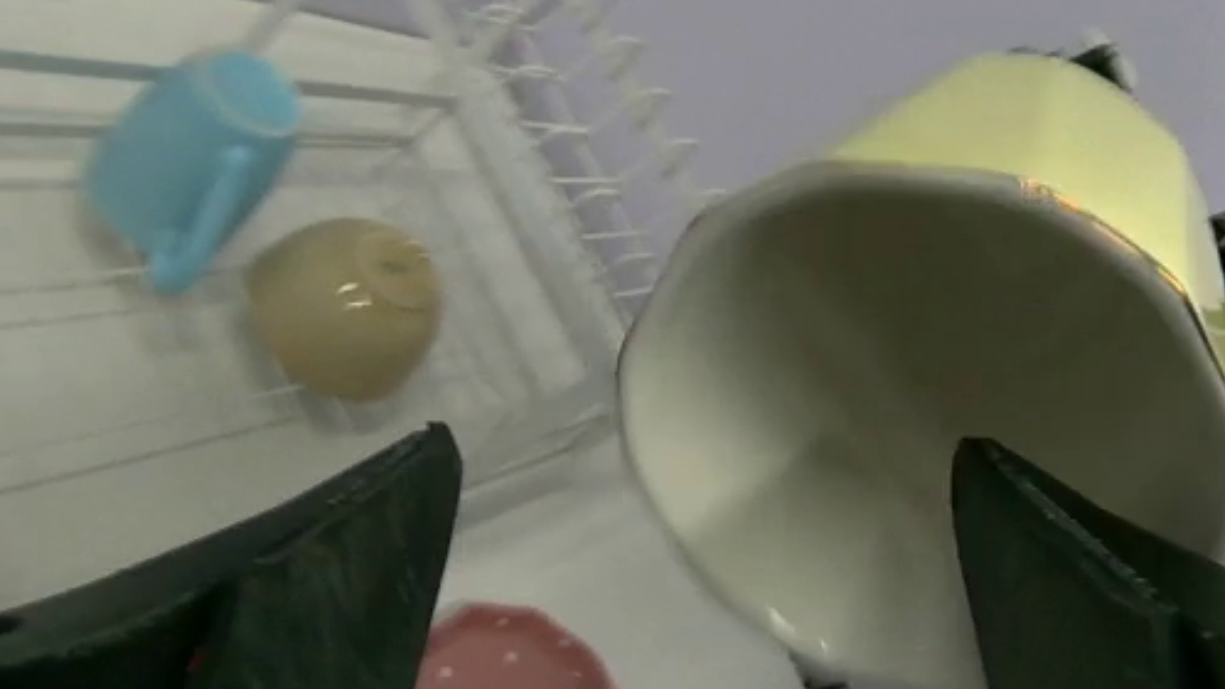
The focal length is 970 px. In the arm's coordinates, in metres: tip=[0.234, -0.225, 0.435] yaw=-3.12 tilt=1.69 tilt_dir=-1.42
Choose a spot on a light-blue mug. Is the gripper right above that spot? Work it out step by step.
Light-blue mug: pixel (200, 146)
Going straight down, the gripper lands at: (696, 457)
Error right in the picture ~ -0.085 m
Error up in the picture ~ 0.325 m
Picture right, in the arm's axes = (cos(yaw), sin(yaw)) = (cos(-3.12), sin(-3.12)) = (-1.000, -0.022)
Picture up, in the arm's axes = (-sin(yaw), cos(yaw)) = (0.022, -1.000)
Move = error right * picture right + error up * picture up = -0.085 * (-1.000, -0.022) + 0.325 * (0.022, -1.000) = (0.092, -0.323) m
Goal = tip + move = (0.234, -0.225) + (0.092, -0.323) = (0.326, -0.548) m
Length of the move = sqrt(0.092**2 + (-0.323)**2) = 0.336 m
Lined up (within 0.02 m)? 0.336 >= 0.02, so no
